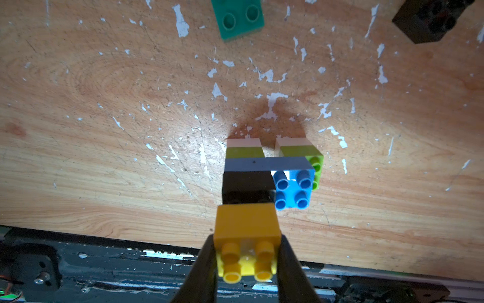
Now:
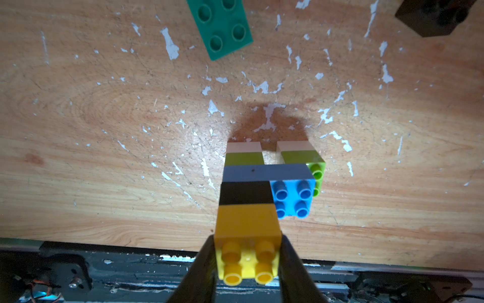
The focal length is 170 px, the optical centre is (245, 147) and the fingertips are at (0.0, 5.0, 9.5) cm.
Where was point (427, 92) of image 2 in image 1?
[417, 96]
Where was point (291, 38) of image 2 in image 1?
[298, 30]
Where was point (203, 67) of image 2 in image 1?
[211, 49]
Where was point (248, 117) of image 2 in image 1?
[250, 105]
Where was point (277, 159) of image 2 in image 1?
[277, 153]
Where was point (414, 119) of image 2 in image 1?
[404, 121]
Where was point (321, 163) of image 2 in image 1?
[320, 156]
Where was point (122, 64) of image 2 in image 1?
[128, 35]
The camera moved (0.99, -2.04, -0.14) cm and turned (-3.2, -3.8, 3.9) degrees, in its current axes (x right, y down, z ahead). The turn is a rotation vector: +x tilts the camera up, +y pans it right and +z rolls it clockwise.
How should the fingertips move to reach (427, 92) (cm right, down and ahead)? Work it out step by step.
Same point in image 1: (417, 96)
Lens distortion: small
Without the rotation = (417, 96) rotated by (3.2, 3.8, -3.9) degrees = (441, 68)
Shift in y = 68 − 92 = -24 px
Pixels from centre = 68 − 147 = -79 px
Depth = (focal length × move down − pixels from centre × move ahead) / shift = (170 × (-2.04) − (-79) × (-0.14)) / (-24) = (-346.8 − 11.06) / (-24) = -357.86 / (-24) = 14.9 cm
Right of the camera ≈ 16.0 cm
Down from the camera ≈ -4.5 cm
Offset = (right, down, depth) − fingertips = (16.0, -4.5, 14.9) − (0.0, 5.0, 9.5) = (16.0, -9.5, 5.4) cm
Between the fingers? no
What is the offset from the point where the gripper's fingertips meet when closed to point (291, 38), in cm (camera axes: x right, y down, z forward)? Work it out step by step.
Same point in image 1: (298, 30)
Lens distortion: small
Without the rotation = (298, 30) rotated by (3.2, 3.8, -3.9) degrees = (304, 9)
Shift in y = 9 − 38 = -29 px
Pixels from centre = 9 − 147 = -138 px
Depth = (focal length × move down − pixels from centre × move ahead) / shift = (170 × (-2.04) − (-138) × (-0.14)) / (-29) = (-346.8 − 19.32) / (-29) = -366.12 / (-29) = 12.6 cm
Right of the camera ≈ 3.4 cm
Down from the camera ≈ -7.5 cm
Offset = (right, down, depth) − fingertips = (3.4, -7.5, 12.6) − (0.0, 5.0, 9.5) = (3.4, -12.5, 3.1) cm
Between the fingers? no
